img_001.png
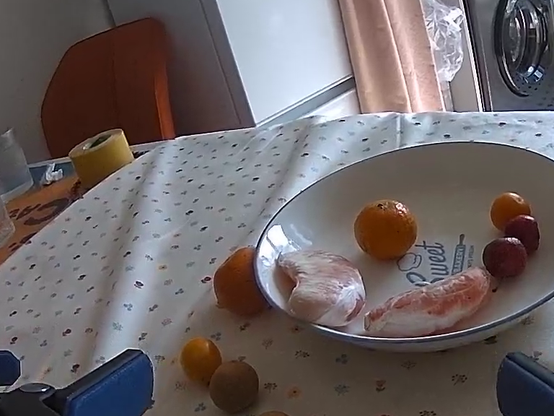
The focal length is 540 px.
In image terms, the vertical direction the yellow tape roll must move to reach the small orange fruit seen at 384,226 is down.
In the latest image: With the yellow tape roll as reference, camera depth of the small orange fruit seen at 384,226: closer.
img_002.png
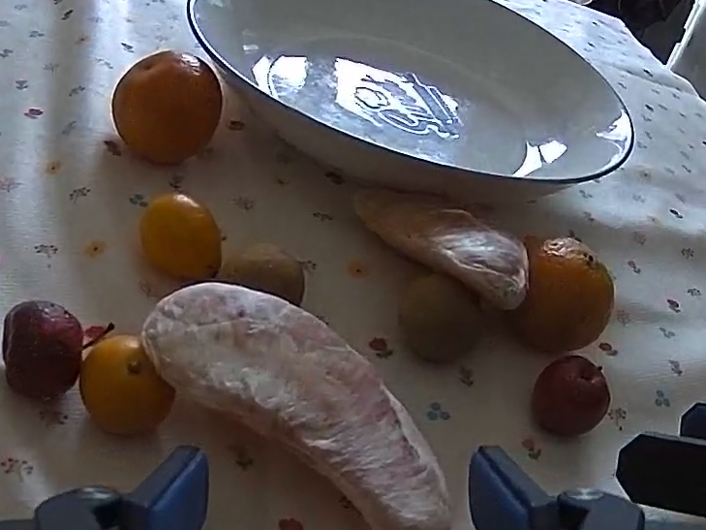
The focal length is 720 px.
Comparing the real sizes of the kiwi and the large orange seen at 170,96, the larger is the large orange.
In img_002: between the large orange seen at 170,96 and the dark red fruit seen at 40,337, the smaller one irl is the dark red fruit.
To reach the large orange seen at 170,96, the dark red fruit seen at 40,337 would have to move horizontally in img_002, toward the right.
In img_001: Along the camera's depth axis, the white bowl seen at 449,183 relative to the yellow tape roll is closer.
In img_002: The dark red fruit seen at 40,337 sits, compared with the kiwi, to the left in the photo.
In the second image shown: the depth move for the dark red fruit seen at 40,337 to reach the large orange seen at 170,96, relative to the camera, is farther
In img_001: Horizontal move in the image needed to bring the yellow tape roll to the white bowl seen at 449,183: right.
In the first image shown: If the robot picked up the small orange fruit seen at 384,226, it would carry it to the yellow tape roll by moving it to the left in the frame.
